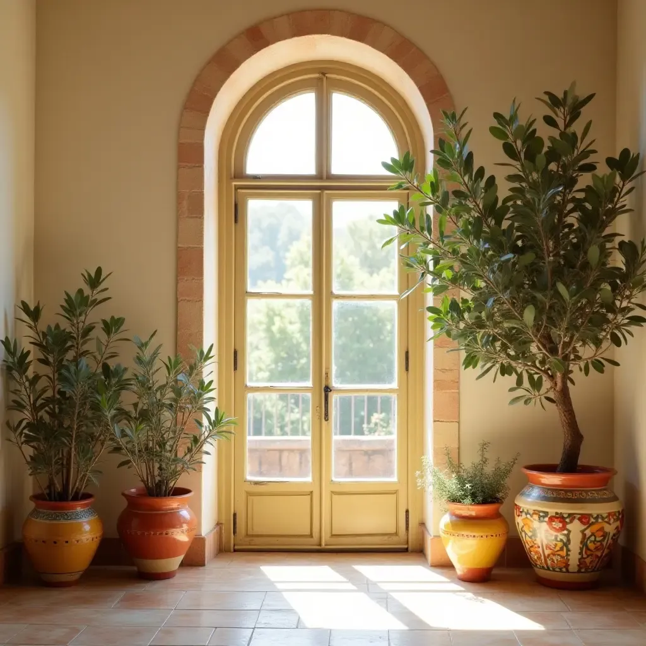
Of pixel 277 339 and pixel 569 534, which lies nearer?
pixel 569 534

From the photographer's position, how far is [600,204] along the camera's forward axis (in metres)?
4.12

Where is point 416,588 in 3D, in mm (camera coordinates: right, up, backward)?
(473, -1349, -4340)

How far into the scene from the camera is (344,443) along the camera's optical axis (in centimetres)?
522

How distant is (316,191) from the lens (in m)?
5.24

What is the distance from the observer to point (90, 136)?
16.0 ft

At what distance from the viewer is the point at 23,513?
186 inches

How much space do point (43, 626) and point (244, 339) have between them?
209cm

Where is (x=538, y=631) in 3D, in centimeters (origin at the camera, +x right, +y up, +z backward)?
(92, -132, -364)

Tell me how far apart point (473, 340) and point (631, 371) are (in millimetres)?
942

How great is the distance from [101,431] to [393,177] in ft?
7.59

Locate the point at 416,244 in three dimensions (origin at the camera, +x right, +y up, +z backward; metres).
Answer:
(0.52, 0.44, -4.73)

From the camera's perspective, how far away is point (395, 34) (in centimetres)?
485

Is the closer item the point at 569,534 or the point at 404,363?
the point at 569,534

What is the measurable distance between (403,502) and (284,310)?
138 cm

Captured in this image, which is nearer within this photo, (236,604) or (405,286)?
(236,604)

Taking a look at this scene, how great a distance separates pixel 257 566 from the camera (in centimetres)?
479

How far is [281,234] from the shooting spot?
5.27 m

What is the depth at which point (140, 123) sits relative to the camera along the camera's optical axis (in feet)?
16.0

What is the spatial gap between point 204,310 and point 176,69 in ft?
4.55

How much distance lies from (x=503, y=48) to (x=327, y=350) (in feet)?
6.63
